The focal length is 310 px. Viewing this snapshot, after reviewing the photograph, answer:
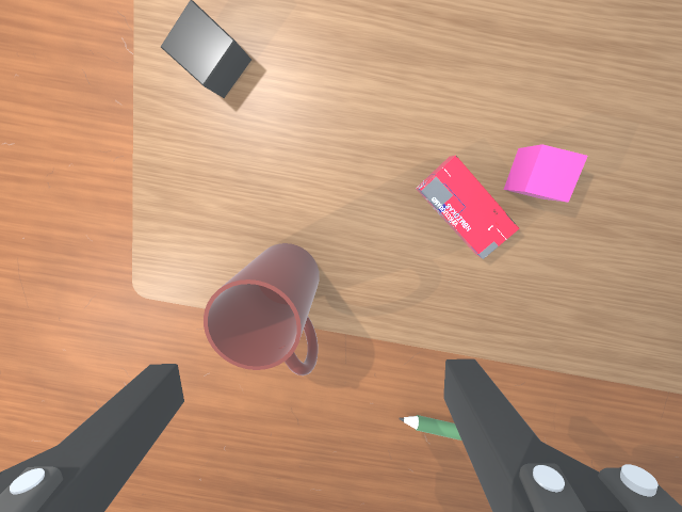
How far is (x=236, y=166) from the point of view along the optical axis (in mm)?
301

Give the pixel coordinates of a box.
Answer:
(467, 207)

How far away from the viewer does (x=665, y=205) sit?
11.55 inches

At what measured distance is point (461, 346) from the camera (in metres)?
0.34

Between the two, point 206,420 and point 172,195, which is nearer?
point 172,195

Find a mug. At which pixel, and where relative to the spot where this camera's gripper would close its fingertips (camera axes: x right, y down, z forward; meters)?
(264,316), offset (-0.062, 0.018, 0.198)

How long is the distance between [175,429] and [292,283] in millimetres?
292

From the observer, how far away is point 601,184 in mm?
291

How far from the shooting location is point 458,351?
0.34 metres

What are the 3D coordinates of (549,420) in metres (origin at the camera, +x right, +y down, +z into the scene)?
(0.236, 0.186, 0.356)

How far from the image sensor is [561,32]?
0.26 meters

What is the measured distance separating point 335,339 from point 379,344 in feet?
0.16

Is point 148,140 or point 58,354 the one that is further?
point 58,354

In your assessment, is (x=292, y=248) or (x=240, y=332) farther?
(x=292, y=248)

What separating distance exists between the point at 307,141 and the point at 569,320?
320 mm

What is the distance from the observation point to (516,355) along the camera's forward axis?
0.34 metres

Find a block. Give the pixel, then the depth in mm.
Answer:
(545,172), 255 mm

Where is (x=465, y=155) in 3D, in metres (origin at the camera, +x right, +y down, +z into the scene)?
(0.114, -0.093, 0.290)

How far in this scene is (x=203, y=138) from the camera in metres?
0.29

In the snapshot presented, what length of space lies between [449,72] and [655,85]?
176 millimetres
